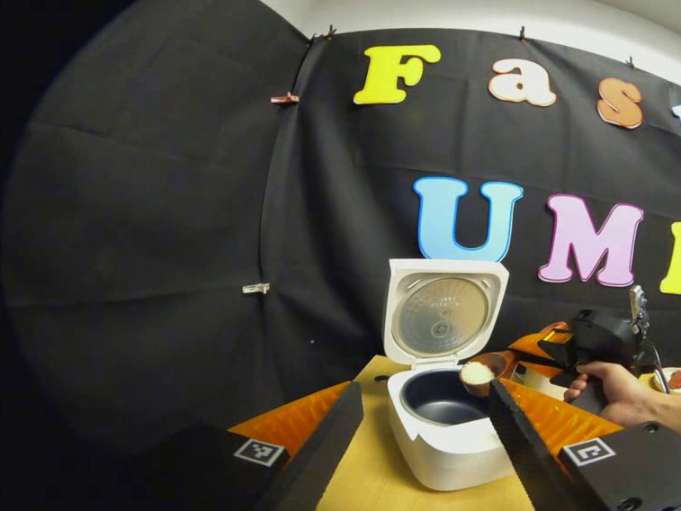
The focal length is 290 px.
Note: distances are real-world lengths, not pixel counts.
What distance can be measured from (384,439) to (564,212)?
837 millimetres

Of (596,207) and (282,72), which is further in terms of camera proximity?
(282,72)

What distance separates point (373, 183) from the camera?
0.860 metres

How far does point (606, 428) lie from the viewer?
5.1 centimetres

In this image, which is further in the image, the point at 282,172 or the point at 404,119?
the point at 282,172

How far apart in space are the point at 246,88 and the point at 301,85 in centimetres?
25.9

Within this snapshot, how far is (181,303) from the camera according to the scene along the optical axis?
27.23 inches

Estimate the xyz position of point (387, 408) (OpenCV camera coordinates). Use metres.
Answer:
(0.087, 0.420, 0.602)

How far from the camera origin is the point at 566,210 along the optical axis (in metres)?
0.641

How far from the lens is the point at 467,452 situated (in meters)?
0.260

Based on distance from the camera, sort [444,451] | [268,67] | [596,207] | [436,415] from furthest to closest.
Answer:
[268,67], [596,207], [436,415], [444,451]

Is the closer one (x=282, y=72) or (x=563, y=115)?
(x=563, y=115)

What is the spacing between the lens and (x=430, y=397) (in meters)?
0.522

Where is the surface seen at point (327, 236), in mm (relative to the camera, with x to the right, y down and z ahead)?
(-42, -69, 920)

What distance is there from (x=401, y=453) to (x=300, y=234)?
0.765 meters

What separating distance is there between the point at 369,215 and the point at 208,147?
546 mm

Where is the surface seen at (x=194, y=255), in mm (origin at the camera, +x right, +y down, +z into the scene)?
(-411, 3, 734)

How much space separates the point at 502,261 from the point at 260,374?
3.006 ft

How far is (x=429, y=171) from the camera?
0.793 metres

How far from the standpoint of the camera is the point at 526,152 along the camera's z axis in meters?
0.678

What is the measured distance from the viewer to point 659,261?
0.473m

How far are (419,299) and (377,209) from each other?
1.459 ft

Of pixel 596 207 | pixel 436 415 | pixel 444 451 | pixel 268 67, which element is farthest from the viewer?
pixel 268 67
